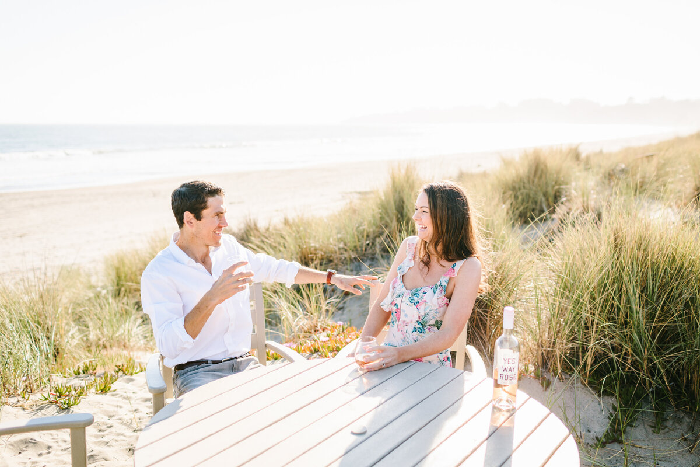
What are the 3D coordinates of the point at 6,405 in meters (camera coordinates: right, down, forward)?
(-2.38, 1.19, 3.28)

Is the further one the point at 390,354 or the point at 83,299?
the point at 83,299

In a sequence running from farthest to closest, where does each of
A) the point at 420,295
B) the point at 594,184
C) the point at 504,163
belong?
the point at 504,163 → the point at 594,184 → the point at 420,295

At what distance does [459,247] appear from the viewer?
260cm

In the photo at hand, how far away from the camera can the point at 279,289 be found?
5.09 meters

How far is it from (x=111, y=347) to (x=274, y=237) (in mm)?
2374

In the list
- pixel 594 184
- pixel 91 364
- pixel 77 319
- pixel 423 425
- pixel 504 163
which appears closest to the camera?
pixel 423 425

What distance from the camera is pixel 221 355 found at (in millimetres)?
2742

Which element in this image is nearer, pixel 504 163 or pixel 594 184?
pixel 594 184

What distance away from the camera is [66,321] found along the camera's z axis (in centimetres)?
469

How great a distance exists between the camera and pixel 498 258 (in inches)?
152

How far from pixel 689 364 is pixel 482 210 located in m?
2.62

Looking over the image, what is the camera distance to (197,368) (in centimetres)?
267

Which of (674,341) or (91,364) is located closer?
(674,341)

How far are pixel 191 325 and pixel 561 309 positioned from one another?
239 cm

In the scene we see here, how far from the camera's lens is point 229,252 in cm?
299

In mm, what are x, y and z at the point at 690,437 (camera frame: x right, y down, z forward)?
(1948, 1165, 2705)

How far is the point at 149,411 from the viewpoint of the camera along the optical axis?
11.4 feet

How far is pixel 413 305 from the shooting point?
2576mm

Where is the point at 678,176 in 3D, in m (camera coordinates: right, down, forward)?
(5.00, -0.87, 7.21)

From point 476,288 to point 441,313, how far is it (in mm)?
235

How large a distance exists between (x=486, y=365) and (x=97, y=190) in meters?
16.4

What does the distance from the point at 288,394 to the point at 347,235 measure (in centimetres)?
425
